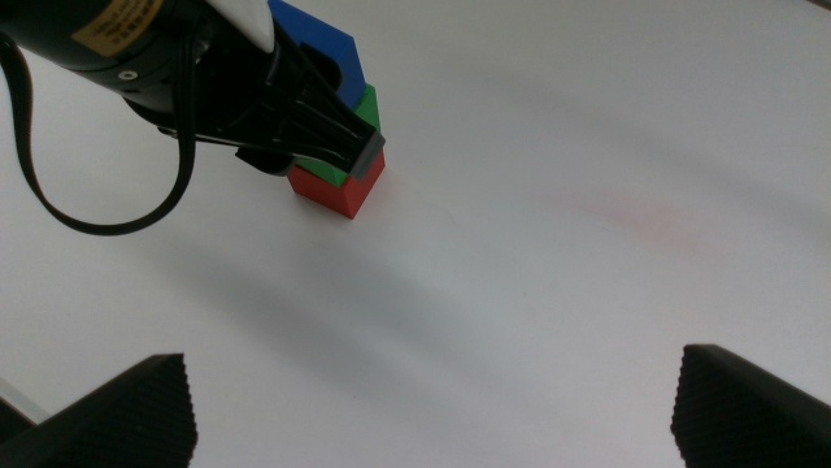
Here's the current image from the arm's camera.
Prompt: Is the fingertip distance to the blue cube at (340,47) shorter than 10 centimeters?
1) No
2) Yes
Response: 1) No

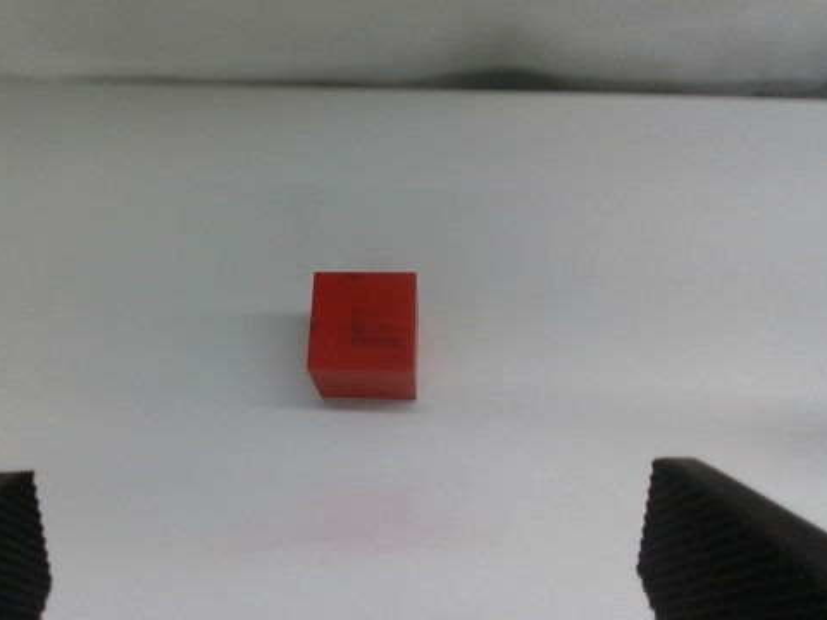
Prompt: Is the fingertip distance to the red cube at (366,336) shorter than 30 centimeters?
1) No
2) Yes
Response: 2) Yes

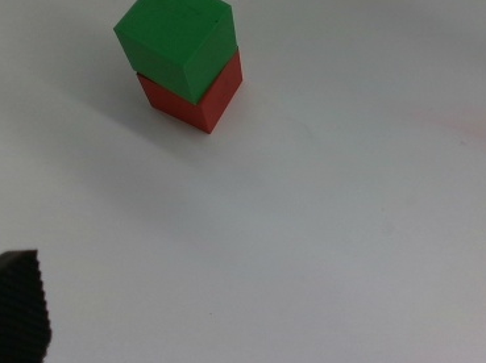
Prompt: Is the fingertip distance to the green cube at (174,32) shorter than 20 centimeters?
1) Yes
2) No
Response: 2) No

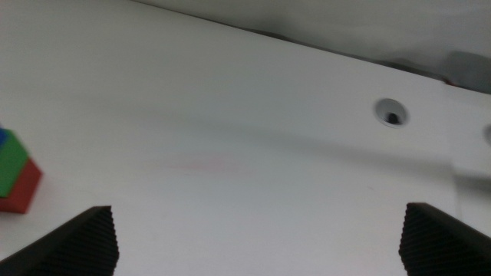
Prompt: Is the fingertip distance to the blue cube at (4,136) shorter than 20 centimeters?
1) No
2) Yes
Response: 1) No

